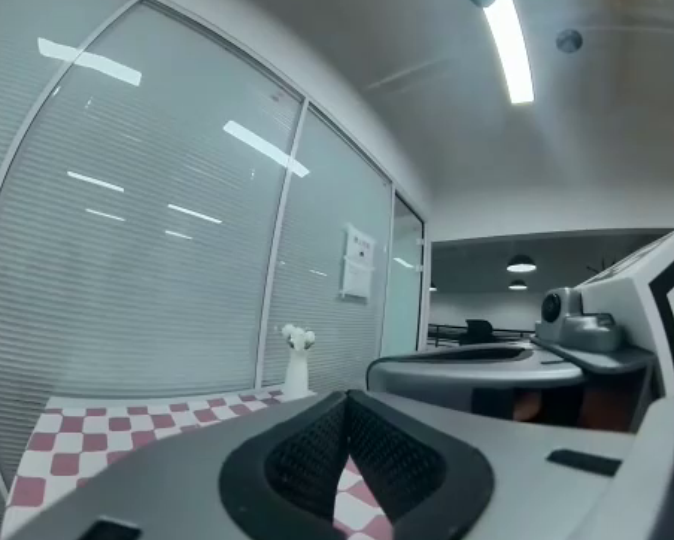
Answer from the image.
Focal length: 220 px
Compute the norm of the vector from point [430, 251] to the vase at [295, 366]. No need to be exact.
8 ft

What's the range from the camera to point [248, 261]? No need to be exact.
3 ft

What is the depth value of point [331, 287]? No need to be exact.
4 ft

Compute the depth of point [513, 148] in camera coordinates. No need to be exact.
7 ft

